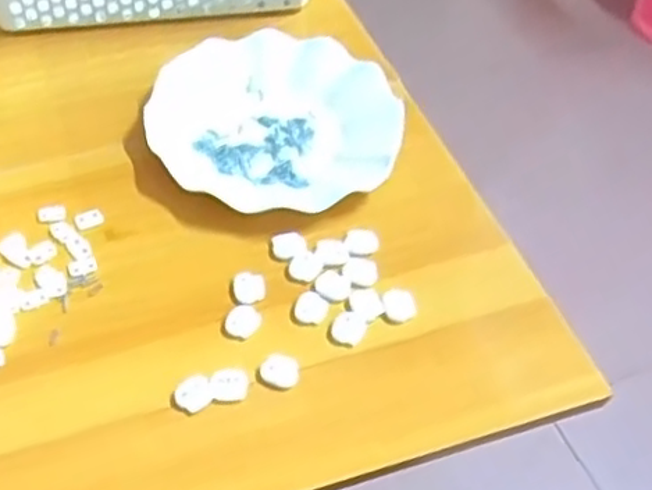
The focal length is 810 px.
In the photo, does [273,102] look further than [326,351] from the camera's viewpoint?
Yes

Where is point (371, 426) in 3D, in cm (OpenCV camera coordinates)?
(2.8, 11.3, 50.7)

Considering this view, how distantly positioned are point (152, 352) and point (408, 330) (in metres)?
0.162

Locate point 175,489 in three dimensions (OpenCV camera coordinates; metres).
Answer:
(-0.090, 0.148, 0.477)

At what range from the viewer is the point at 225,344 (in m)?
0.503

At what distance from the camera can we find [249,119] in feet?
2.058

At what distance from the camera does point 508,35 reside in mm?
1897

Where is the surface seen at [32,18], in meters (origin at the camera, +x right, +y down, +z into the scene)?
(-0.243, -0.188, 0.663)

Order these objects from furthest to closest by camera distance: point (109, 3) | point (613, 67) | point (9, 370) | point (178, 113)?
point (613, 67) → point (109, 3) → point (178, 113) → point (9, 370)

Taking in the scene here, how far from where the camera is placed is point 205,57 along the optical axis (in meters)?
0.634

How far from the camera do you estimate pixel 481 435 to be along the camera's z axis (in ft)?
1.696

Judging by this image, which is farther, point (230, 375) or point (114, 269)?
point (114, 269)

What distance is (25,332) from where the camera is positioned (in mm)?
492

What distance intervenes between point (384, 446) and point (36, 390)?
217mm

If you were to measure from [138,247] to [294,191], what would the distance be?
0.114 metres

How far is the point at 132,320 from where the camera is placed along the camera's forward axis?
510 mm

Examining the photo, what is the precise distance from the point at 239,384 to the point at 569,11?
1459mm

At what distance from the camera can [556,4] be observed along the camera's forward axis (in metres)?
1.763

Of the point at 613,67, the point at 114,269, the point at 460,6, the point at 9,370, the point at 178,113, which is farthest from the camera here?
the point at 460,6

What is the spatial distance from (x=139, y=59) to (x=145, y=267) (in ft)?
0.800

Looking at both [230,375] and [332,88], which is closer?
[230,375]

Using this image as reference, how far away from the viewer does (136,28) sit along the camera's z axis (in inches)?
28.09

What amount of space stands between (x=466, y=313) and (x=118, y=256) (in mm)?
231
